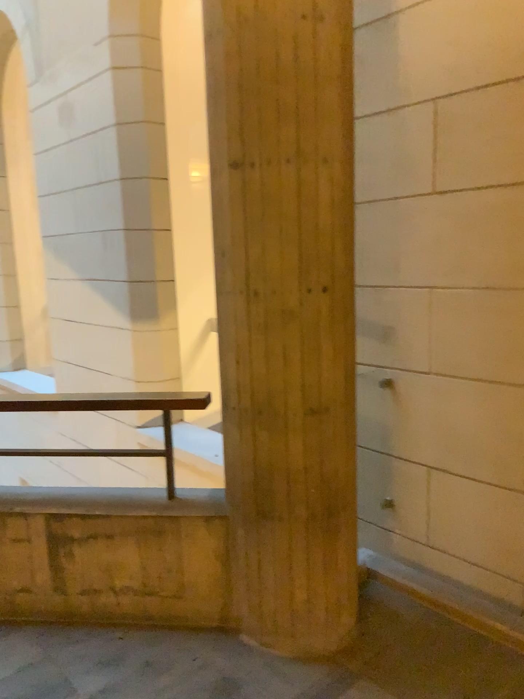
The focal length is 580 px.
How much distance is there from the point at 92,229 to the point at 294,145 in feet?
10.9

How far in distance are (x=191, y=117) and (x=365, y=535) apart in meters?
3.36

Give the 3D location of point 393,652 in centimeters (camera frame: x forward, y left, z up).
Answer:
(215, -49, -115)

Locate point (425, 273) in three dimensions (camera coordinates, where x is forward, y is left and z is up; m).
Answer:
(2.54, -0.72, 0.30)

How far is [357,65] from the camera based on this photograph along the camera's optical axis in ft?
8.44

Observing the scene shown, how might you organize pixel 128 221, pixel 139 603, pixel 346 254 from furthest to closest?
1. pixel 128 221
2. pixel 139 603
3. pixel 346 254

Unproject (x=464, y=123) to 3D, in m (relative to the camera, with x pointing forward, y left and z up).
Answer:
(2.31, -0.81, 0.87)

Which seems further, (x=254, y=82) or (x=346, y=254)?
(x=346, y=254)

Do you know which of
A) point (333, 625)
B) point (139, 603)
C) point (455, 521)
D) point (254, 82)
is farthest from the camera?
point (455, 521)

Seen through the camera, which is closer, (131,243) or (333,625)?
(333,625)

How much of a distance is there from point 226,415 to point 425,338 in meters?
1.01

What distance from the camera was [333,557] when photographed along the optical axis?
218cm

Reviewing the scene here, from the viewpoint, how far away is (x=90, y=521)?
93.0 inches

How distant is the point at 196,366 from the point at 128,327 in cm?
64

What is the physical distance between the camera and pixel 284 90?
1.86 metres

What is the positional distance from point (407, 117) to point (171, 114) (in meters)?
2.60

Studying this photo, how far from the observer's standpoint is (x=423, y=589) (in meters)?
2.45

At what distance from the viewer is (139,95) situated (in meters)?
4.33

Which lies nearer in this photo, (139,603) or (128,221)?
(139,603)

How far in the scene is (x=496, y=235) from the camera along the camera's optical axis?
2271 millimetres

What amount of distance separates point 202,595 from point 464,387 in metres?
1.39

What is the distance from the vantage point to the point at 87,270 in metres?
4.97

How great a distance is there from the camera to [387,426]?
2.81 meters
